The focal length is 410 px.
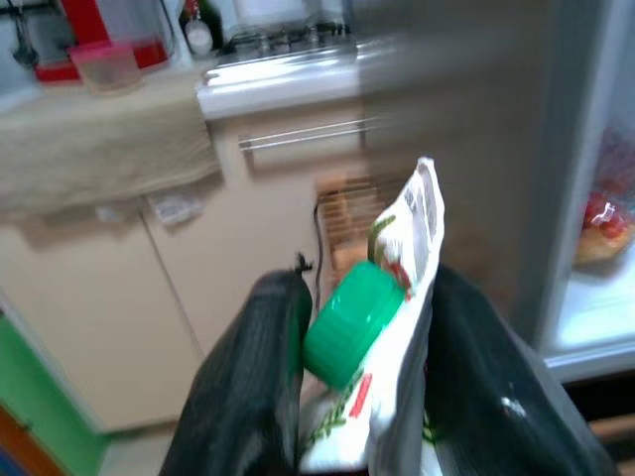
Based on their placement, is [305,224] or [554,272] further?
[305,224]

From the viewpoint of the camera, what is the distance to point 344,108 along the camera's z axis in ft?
1.972

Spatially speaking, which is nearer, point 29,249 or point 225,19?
point 29,249

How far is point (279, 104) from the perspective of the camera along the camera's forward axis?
581 mm

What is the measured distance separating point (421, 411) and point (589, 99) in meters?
0.174

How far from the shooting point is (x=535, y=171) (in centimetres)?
19.9

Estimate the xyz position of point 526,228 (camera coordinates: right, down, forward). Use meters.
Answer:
(0.111, -0.005, 0.218)

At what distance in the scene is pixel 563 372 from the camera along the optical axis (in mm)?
279

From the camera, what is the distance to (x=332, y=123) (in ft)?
2.006

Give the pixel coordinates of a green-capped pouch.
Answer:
(382,326)

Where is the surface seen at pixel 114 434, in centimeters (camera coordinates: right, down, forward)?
(-51.9, 49.4, 101.4)

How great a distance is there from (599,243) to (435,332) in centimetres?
29.4

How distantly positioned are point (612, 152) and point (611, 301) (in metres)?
0.128

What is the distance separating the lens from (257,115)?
0.593 meters

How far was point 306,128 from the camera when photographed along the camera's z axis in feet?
2.005

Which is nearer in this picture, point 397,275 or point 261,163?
point 397,275

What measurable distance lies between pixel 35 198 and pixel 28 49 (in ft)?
1.607

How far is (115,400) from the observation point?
88.7 centimetres
